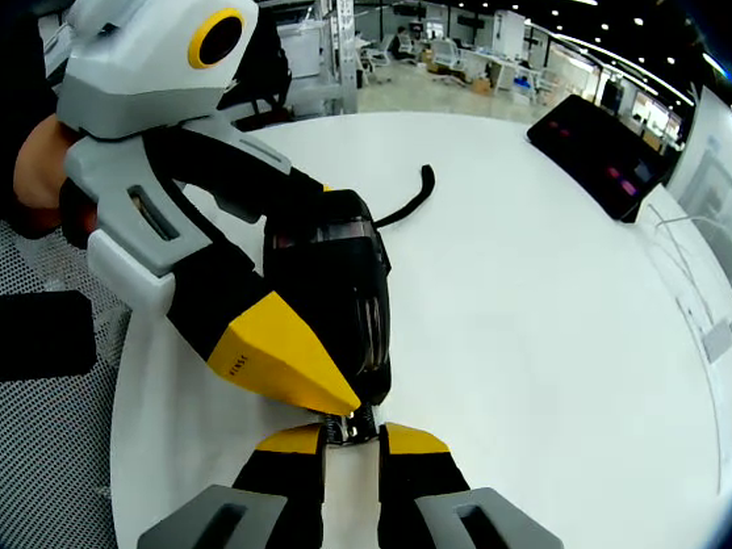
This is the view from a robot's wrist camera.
Based on this photo, what's the distance between the black tape measure at pixel (x=337, y=276) and the point at (x=547, y=219)? Tell me briefly.
=> I'd say 23 centimetres.
If you measured from the camera, would the black tape measure at pixel (x=337, y=276) or the point at (x=167, y=306) be closer? Tell me briefly.
=> Going with the point at (x=167, y=306).
How far does the camera sit from the point at (x=388, y=156)? Tell me briefly.
=> Roughly 31 centimetres from the viewpoint.
